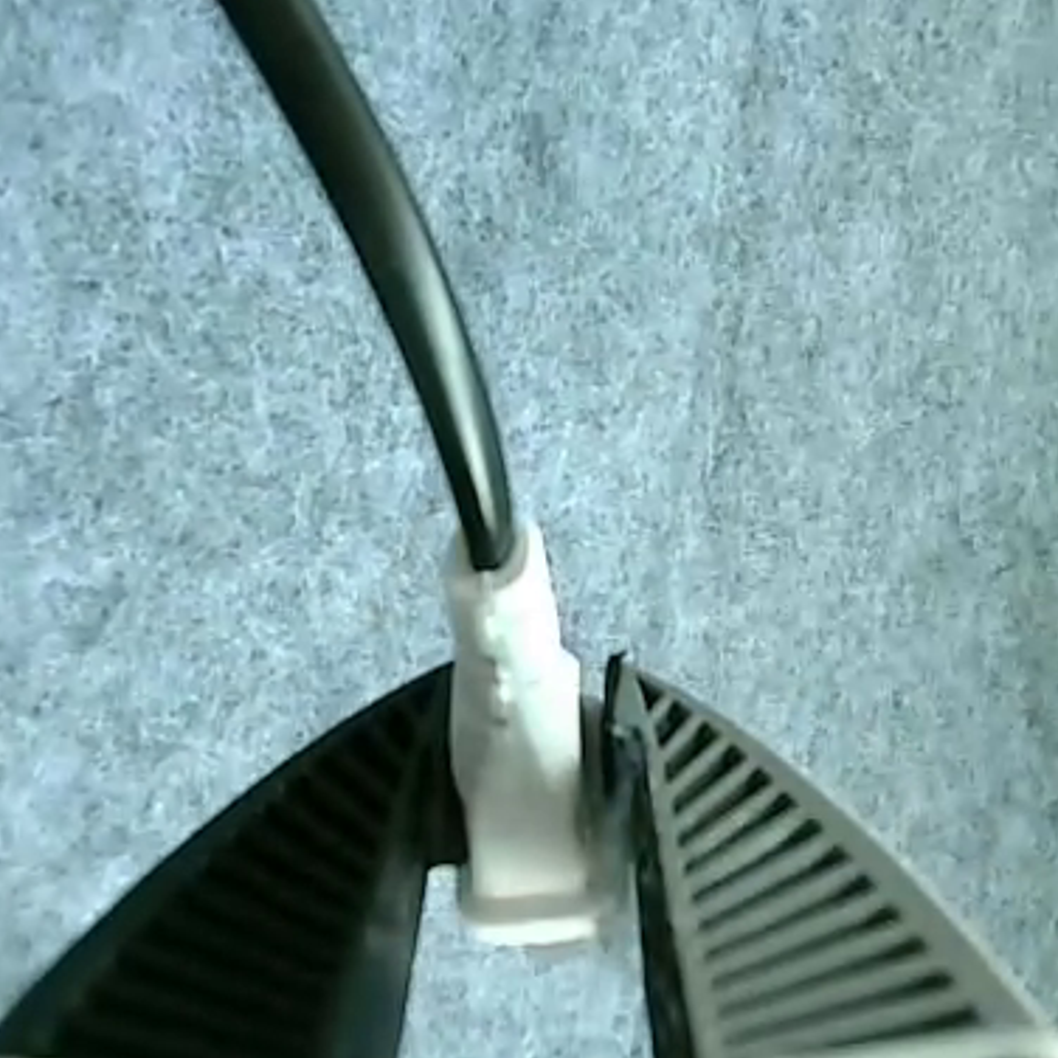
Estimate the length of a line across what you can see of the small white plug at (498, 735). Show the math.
True size ≈ 1.2 cm
Edges: (448, 739), (580, 729)
Size in pixels = √((580 - 448)² + (739 - 729)²) = 132 px
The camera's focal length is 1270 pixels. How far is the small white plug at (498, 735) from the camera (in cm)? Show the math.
Distance = focal length · true size / size in pixels = 1270 · 1.2 / 132 = 11.5 cm
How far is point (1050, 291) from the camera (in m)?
0.228
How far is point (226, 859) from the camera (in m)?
0.099
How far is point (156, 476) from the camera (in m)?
0.152
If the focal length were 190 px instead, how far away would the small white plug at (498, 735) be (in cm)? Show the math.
Distance = focal length · true size / size in pixels = 190 · 1.2 / 132 = 1.7 cm
